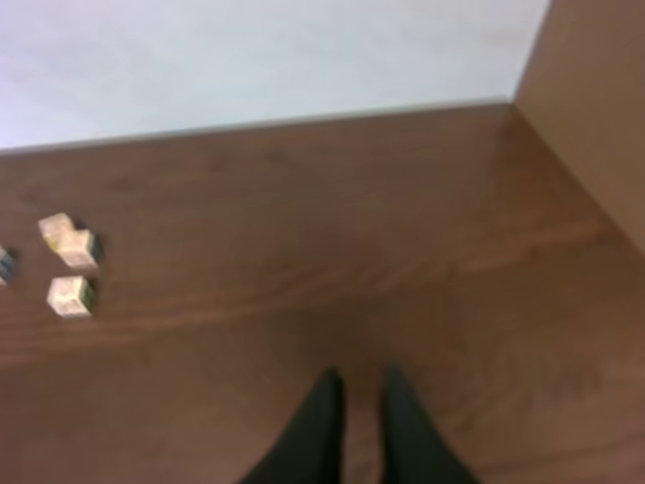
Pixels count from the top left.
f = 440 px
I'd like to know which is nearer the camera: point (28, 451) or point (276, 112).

Point (28, 451) is closest.

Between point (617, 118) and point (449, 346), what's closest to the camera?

It looks like point (449, 346) is nearer.

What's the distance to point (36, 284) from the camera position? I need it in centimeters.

Roughly 51.3 centimetres.

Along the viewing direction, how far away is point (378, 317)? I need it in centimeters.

The camera is 49.9 centimetres from point (378, 317).

